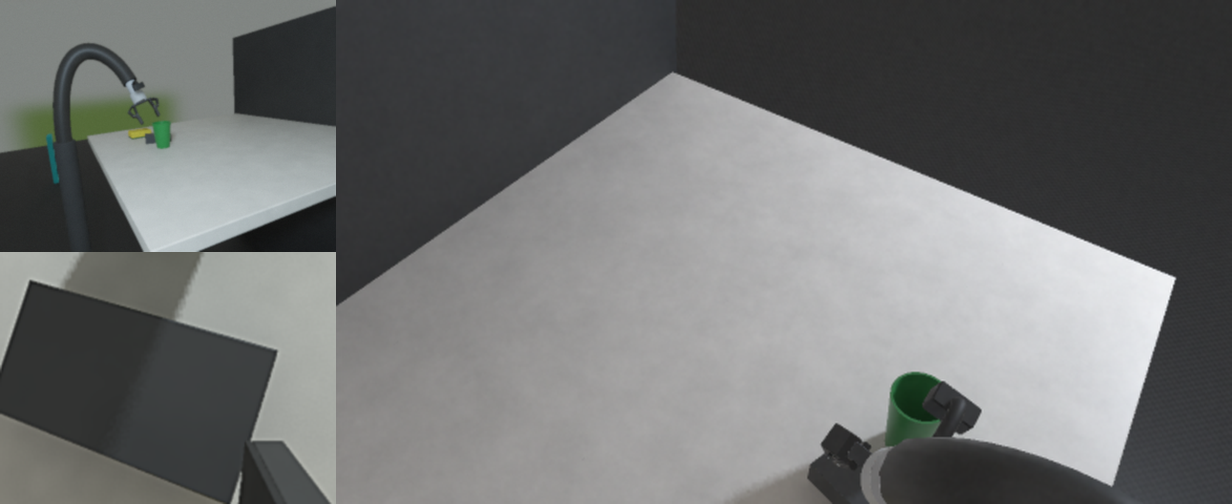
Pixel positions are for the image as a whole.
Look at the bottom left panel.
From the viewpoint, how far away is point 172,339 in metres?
0.184

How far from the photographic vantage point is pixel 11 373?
0.196 m

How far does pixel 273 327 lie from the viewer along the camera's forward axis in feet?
0.684

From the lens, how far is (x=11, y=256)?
23.4 cm

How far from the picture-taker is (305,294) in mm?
207
